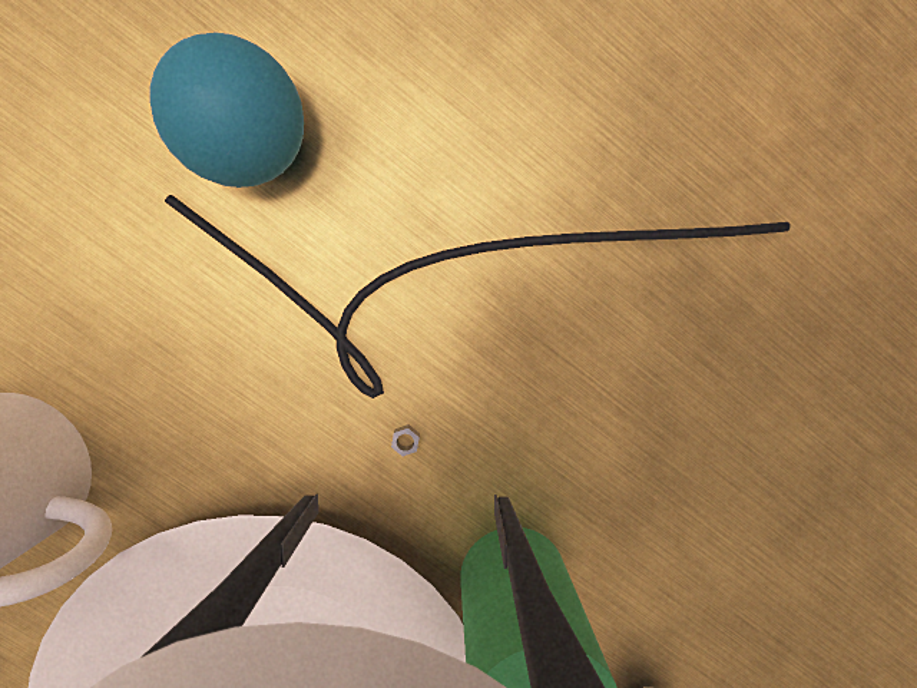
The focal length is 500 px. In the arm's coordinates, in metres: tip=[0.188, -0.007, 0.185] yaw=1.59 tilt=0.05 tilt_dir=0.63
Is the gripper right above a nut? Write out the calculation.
Nut: at (406, 449)
Where the gripper would land: (418, 422)
Error right in the image ≈ -0.005 m
Error up in the image ≈ -0.013 m
Image right, in the arm's axes = (cos(yaw), sin(yaw)) = (cos(1.59), sin(1.59)) = (-0.019, 1.000)
Image up, in the arm's axes = (-sin(yaw), cos(yaw)) = (-1.000, -0.019)
Move = error right × image right + error up × image up = -0.005 × (-0.019, 1.000) + (-0.013) × (-1.000, -0.019) = (0.013, -0.005) m
New position = tip + move = (0.188, -0.007) + (0.013, -0.005) = (0.201, -0.012) m
Length of the move = √(0.013² + (-0.005)²) = 0.014 m
Lined up (within 0.02 m)? 0.014 < 0.02, so yes
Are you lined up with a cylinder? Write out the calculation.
Cylinder: at (499, 615)
Where the gripper would land: (418, 422)
Error right in the image ≈ 0.036 m
Error up in the image ≈ -0.062 m
Image right, in the arm's axes = (cos(yaw), sin(yaw)) = (cos(1.59), sin(1.59)) = (-0.019, 1.000)
Image up, in the arm's axes = (-sin(yaw), cos(yaw)) = (-1.000, -0.019)
Move = error right × image right + error up × image up = 0.036 × (-0.019, 1.000) + (-0.062) × (-1.000, -0.019) = (0.061, 0.037) m
New position = tip + move = (0.188, -0.007) + (0.061, 0.037) = (0.249, 0.030) m
Length of the move = √(0.061² + 0.037²) = 0.071 m
Lined up (within 0.02 m)? 0.071 ≥ 0.02, so no
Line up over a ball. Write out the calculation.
Ball: at (227, 109)
Where the gripper would land: (418, 422)
Error right in the image ≈ -0.065 m
Error up in the image ≈ 0.132 m
Image right, in the arm's axes = (cos(yaw), sin(yaw)) = (cos(1.59), sin(1.59)) = (-0.019, 1.000)
Image up, in the arm's axes = (-sin(yaw), cos(yaw)) = (-1.000, -0.019)
Move = error right × image right + error up × image up = -0.065 × (-0.019, 1.000) + 0.132 × (-1.000, -0.019) = (-0.131, -0.068) m
New position = tip + move = (0.188, -0.007) + (-0.131, -0.068) = (0.057, -0.075) m
Length of the move = √((-0.131)² + (-0.068)²) = 0.148 m
Lined up before the move (within 0.02 m)? 0.148 ≥ 0.02, so no
